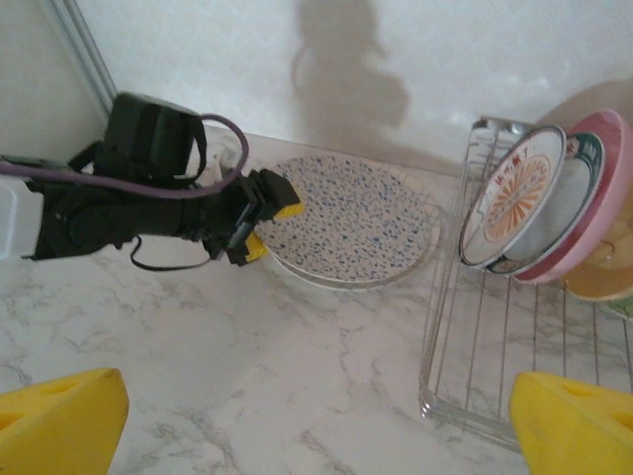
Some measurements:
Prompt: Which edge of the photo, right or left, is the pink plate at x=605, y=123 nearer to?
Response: Right.

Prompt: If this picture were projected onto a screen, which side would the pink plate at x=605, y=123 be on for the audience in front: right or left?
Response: Right.

